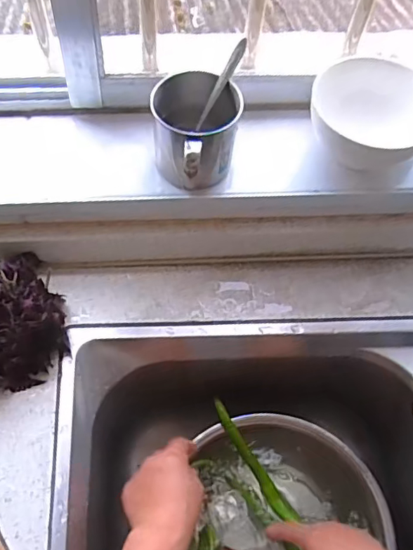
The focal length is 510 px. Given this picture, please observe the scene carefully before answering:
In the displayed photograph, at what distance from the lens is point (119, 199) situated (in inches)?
20.33

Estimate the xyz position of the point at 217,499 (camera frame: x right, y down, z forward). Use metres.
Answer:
(0.013, 0.260, 0.564)

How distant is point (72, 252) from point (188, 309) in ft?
0.462

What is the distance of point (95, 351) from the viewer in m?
0.514

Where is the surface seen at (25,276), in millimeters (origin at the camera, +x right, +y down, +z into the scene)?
(-182, 2, 499)

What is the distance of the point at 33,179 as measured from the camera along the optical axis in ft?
1.720

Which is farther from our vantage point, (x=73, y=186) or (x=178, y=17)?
(x=178, y=17)

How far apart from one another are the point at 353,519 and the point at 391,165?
39.0 centimetres

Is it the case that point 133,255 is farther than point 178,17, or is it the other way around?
point 178,17

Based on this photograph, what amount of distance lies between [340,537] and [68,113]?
0.513 meters

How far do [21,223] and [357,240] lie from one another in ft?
1.191

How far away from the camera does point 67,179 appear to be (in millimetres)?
527

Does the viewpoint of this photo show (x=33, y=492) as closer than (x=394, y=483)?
Yes

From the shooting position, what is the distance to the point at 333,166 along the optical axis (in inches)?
20.40

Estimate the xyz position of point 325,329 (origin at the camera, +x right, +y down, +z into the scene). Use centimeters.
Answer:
(12.5, 5.9, 54.5)

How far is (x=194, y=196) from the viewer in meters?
0.518

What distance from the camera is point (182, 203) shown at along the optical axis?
1.714 feet

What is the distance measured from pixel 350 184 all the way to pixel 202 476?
36.0 cm

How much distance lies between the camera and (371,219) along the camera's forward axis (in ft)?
1.850

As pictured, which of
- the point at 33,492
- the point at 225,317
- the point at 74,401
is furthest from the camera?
the point at 225,317

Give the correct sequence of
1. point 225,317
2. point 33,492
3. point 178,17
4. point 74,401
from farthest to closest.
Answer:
point 178,17 > point 225,317 > point 74,401 > point 33,492

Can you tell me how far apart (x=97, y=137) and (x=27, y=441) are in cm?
32.2

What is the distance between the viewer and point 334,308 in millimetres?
563
